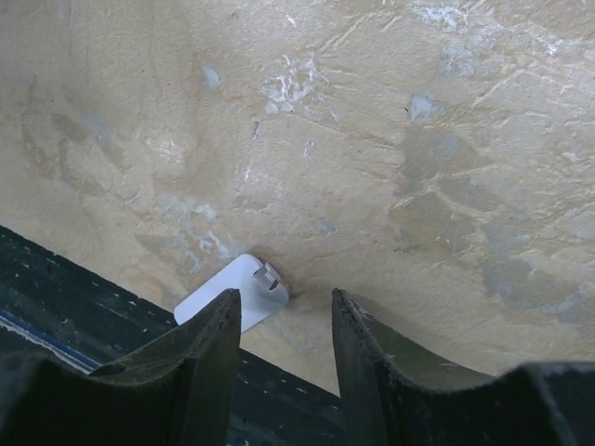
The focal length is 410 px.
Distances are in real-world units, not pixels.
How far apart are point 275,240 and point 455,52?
90 millimetres

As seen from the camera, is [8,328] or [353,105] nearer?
[353,105]

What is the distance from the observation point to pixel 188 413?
68mm

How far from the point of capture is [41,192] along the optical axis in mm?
192

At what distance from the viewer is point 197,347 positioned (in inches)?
3.36

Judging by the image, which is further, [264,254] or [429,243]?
[264,254]

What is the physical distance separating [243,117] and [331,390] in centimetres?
12.1

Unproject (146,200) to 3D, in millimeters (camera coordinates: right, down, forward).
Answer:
(-66, -10, 175)

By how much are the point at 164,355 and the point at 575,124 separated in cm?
13.0

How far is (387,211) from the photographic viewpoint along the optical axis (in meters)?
0.145

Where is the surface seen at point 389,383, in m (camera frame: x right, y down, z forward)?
(0.015, 0.026, 0.066)

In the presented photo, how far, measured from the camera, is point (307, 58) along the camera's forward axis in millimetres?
138

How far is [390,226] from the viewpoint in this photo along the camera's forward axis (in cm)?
14.6

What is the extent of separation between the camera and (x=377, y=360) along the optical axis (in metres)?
0.080

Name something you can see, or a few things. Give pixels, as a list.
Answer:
- plate [246, 286]

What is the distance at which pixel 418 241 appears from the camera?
0.145 metres

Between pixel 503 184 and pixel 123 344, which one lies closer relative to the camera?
pixel 503 184

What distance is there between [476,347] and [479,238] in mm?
43
